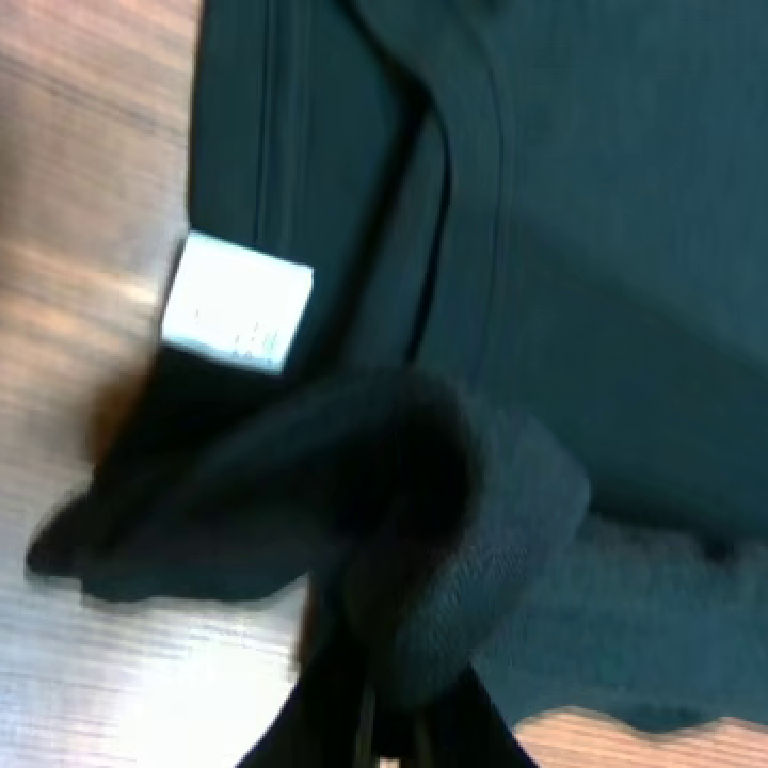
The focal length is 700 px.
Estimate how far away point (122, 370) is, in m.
0.177
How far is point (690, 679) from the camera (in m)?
0.248
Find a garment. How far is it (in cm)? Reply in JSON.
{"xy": [683, 220], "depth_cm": 22.5}
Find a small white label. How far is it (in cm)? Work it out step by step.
Pixel: (237, 295)
Opposite edges: (173, 286), (297, 325)
Apparent span = √((297 − 173)² + (325 − 286)²) = 130 px
Physical span ≈ 3.3 cm
Distance from the camera = focal length × physical span / apparent span = 700 × 3.3 / 130 = 17.8 cm
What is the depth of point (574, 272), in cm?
21.4
